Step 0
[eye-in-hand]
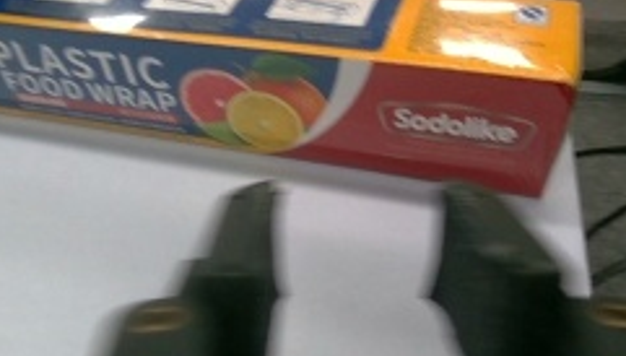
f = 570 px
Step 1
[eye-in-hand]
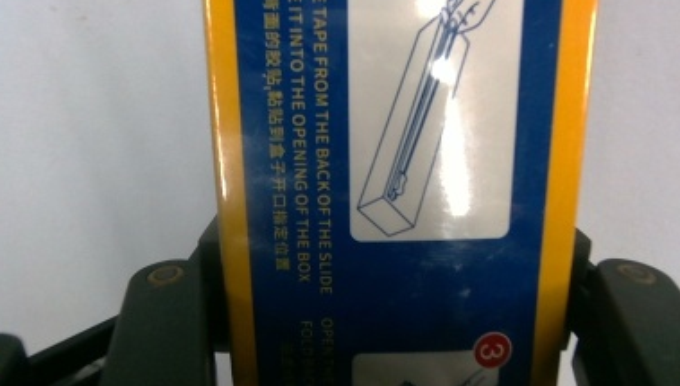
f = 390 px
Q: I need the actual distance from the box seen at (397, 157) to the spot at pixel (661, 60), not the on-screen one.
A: About 0.142 m.
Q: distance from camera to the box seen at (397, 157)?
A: About 0.067 m.
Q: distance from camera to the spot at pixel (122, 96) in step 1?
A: About 0.144 m.
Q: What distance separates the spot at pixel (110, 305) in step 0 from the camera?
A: About 0.190 m.
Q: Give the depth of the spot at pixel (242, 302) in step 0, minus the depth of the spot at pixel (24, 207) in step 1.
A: -0.075 m.
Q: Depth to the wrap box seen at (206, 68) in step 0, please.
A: About 0.217 m.
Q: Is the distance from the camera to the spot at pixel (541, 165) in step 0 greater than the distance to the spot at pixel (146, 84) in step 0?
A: No.
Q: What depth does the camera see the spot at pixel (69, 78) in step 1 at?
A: About 0.143 m.
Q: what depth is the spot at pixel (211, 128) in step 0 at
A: About 0.236 m.
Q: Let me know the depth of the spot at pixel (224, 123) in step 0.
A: About 0.232 m.
